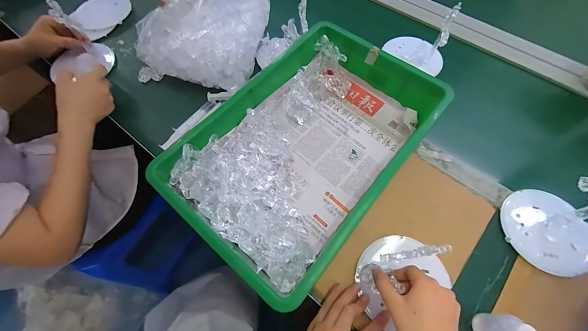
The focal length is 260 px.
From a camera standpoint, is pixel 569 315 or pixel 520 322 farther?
pixel 569 315

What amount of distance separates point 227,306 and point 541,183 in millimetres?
909

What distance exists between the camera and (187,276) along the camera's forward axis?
105.6 cm

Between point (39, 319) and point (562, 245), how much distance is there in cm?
147.2

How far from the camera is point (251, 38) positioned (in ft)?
1.666

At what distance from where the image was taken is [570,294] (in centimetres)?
36.1

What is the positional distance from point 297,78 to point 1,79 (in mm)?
680

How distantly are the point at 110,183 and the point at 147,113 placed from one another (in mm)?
206

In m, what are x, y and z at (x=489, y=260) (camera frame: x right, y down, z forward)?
(0.292, 0.141, 0.385)

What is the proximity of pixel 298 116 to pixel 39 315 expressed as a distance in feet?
3.946

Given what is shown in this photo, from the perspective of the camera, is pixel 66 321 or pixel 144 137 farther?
pixel 66 321

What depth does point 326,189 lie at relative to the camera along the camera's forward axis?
432 mm

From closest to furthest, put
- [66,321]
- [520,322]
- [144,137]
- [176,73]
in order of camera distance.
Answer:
1. [520,322]
2. [176,73]
3. [144,137]
4. [66,321]

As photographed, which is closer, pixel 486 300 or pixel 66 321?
pixel 486 300

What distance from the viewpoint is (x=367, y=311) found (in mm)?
351

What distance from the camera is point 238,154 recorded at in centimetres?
41.0

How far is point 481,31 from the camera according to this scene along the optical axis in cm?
60.0

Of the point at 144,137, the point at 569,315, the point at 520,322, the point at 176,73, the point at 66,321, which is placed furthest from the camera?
the point at 66,321

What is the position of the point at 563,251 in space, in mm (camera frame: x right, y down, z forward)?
(395, 126, 377)

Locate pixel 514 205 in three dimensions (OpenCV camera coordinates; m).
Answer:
(0.354, 0.064, 0.413)

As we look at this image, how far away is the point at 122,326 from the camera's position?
981 mm

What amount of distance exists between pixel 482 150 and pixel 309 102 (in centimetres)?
66.7

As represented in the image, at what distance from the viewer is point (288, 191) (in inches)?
16.56
